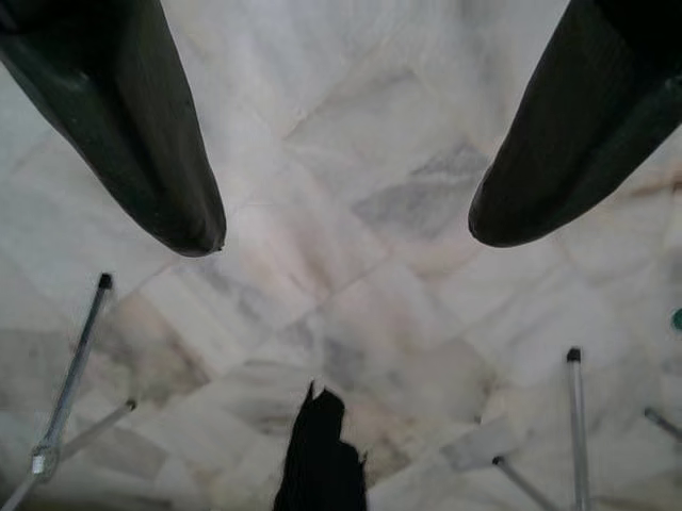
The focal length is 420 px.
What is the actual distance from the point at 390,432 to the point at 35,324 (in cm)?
94.0

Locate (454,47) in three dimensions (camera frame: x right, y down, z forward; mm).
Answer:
(175, -334, 650)

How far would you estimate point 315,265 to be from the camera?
0.88m

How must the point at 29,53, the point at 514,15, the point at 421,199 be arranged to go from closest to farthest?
the point at 29,53, the point at 514,15, the point at 421,199

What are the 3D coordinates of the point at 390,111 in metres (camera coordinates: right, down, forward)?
(0.083, -0.254, 0.705)

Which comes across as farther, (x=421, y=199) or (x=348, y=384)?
(x=348, y=384)

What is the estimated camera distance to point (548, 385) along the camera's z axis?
1045mm

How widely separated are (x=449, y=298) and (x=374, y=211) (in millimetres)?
263

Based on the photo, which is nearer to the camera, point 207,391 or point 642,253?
point 642,253

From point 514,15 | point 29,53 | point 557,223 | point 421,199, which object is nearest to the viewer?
point 29,53

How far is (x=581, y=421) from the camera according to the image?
3.016ft

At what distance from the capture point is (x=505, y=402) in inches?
42.90

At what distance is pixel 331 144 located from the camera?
74.1cm

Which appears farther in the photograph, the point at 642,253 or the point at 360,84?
the point at 642,253

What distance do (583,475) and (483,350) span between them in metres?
0.31

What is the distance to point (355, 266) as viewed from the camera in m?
0.88

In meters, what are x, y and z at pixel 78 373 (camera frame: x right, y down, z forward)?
(-0.516, 0.214, 0.834)

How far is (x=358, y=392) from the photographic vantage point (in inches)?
42.89

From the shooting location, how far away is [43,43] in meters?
0.06

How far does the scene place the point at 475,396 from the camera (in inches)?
42.48

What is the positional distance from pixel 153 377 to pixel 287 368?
35.2cm

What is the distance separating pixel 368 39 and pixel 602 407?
1.04 m

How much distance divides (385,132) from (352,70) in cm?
11.3
